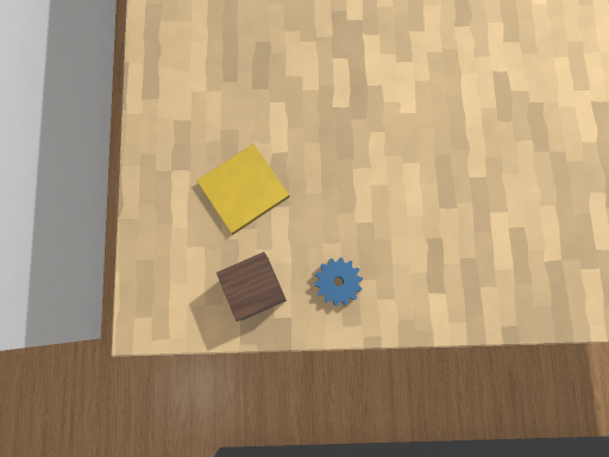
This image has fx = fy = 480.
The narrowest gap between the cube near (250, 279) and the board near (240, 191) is 44 millimetres.
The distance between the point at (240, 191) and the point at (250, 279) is 122 millimetres.
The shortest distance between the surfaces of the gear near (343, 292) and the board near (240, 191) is 93 millimetres.
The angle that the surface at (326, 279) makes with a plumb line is 90 deg.
